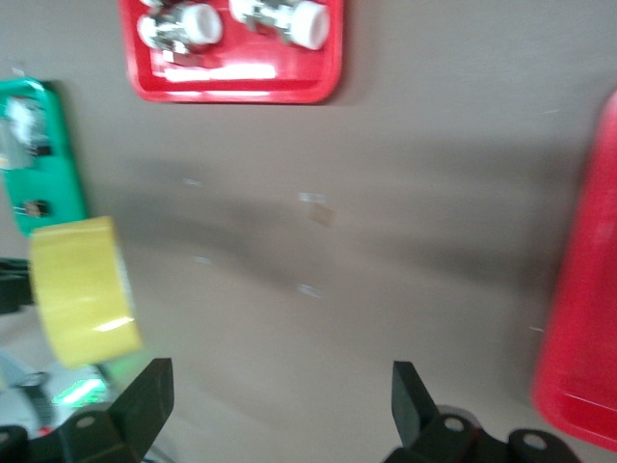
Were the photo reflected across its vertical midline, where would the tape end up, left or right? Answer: right
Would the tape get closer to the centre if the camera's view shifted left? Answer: yes
